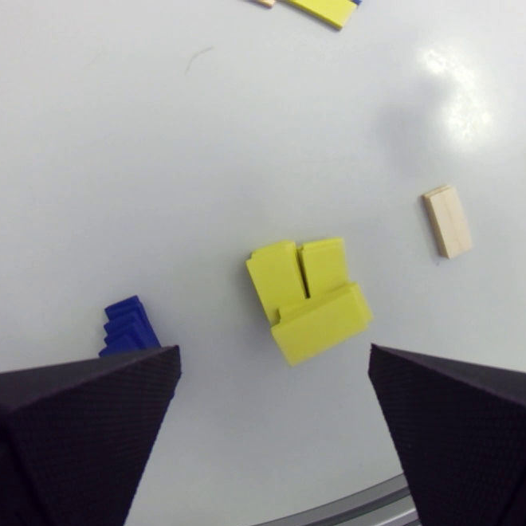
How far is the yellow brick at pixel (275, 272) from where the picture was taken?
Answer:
6.9 inches
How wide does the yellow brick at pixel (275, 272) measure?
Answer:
0.9 inches
